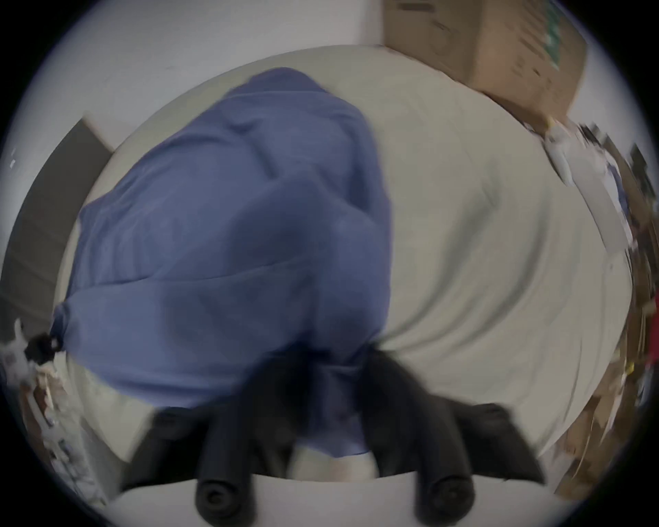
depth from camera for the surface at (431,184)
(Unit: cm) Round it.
about 13 cm
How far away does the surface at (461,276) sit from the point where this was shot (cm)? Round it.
about 11 cm
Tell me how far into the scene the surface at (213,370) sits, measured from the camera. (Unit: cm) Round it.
about 9 cm
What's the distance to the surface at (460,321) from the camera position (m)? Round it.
about 0.10 m
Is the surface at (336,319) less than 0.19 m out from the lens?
yes
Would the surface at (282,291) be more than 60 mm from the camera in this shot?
yes
